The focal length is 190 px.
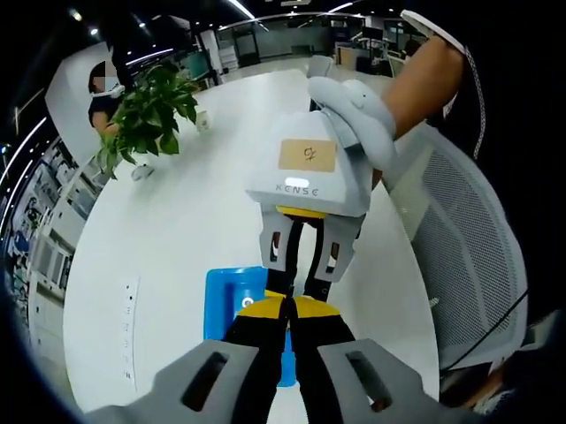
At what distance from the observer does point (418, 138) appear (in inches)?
10.82

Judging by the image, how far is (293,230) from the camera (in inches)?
6.00

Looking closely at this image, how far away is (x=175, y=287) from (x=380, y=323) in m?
0.361

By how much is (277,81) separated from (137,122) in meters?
0.960

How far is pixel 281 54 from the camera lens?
4474mm

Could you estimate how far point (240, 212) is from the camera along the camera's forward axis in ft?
1.236

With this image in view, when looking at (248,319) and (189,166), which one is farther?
(189,166)

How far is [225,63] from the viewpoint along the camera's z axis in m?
4.508

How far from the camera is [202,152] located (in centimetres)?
55.5

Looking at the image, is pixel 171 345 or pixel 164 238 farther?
pixel 164 238

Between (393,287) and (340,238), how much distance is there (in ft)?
0.628

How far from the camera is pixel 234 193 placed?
41.2 cm

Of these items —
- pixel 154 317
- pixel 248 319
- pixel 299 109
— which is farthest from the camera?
pixel 299 109

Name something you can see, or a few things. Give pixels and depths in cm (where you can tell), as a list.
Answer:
- pale washer (246,303)
- blue container (223,305): 25.8 cm

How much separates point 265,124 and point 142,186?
49.8 centimetres

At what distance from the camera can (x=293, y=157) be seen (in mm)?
80

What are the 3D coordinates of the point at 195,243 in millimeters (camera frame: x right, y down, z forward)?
(-186, 62, 346)

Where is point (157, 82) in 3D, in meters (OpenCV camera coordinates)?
(-0.384, -0.390, 0.353)
